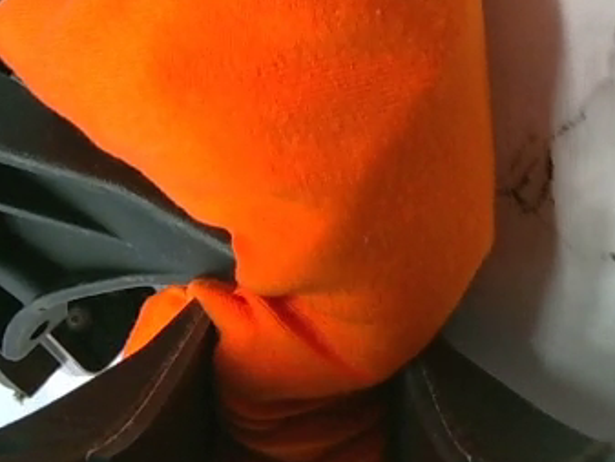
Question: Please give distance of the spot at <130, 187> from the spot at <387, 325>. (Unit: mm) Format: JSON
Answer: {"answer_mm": 55}

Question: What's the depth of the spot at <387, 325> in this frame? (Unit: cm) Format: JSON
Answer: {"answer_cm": 10.1}

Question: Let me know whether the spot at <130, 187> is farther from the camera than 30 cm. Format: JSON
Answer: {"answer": false}

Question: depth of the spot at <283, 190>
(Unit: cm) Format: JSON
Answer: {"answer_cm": 9.0}

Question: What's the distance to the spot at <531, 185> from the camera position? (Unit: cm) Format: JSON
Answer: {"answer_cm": 11.1}

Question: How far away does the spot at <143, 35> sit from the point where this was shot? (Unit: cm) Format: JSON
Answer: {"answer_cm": 8.6}

